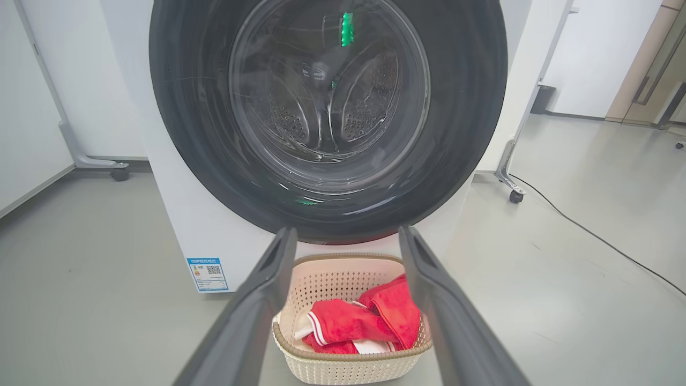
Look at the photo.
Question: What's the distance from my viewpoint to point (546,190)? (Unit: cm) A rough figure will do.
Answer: I'd estimate 121 centimetres.

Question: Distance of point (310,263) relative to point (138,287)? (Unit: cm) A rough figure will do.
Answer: 41 centimetres or so.

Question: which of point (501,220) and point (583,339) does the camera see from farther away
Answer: Point (501,220), it's more distant.

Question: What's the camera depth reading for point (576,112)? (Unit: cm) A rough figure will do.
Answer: I'd say 275 centimetres.

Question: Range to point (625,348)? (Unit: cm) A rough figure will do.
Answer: I'd say 54 centimetres.

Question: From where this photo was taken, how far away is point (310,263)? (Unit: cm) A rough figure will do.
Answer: I'd say 52 centimetres.

